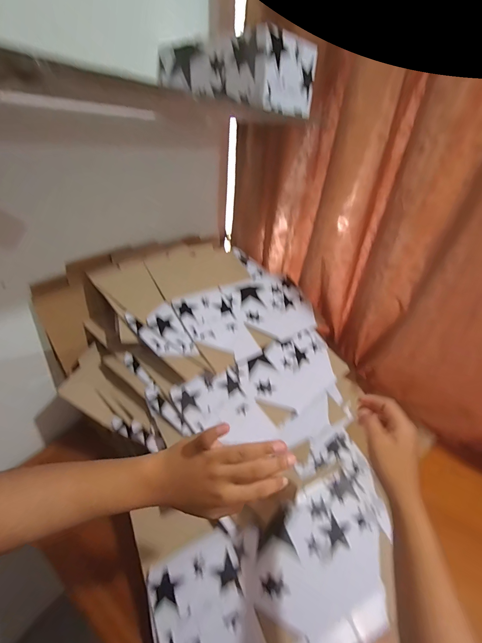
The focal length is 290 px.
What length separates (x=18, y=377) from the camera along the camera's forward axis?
66.9 cm

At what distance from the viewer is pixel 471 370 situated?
656 millimetres

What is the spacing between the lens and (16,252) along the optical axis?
0.55 m

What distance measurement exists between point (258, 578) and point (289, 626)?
76 mm

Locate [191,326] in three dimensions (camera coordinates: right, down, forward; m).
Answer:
(-0.110, 0.010, 0.651)

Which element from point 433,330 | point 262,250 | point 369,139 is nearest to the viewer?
point 369,139

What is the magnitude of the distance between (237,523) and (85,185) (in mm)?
722

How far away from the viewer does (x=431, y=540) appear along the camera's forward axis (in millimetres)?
288

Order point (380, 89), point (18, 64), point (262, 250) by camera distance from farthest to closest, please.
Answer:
point (262, 250)
point (380, 89)
point (18, 64)

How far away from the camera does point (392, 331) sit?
0.77 meters

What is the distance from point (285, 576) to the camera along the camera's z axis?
502mm

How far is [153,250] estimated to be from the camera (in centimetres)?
74.6

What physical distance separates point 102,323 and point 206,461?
47.9 centimetres

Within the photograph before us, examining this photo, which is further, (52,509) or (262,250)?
(262,250)

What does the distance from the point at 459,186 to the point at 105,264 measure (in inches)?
29.40

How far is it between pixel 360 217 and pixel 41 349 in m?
0.80

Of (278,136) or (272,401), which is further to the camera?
(278,136)

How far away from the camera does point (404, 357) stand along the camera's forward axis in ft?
2.52

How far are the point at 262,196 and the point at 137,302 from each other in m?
0.46

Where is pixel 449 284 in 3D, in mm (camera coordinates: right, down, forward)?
(425, -76, 599)

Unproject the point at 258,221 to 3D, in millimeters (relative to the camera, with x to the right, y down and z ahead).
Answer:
(53, -296, 870)

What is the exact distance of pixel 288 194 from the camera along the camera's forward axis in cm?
76.5

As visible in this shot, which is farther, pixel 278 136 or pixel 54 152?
pixel 278 136
